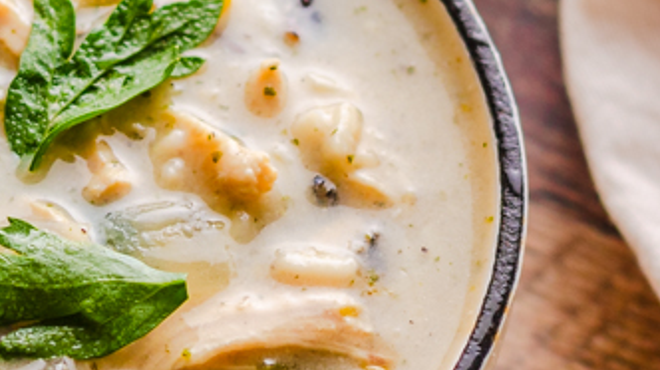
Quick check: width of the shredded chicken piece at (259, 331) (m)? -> Around 0.009 m
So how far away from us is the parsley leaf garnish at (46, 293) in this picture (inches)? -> Around 17.8 in
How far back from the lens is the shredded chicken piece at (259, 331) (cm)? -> Around 45.2 cm
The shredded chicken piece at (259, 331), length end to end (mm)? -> Around 29 mm
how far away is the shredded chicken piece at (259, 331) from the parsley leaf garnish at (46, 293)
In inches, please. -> Around 1.1 in
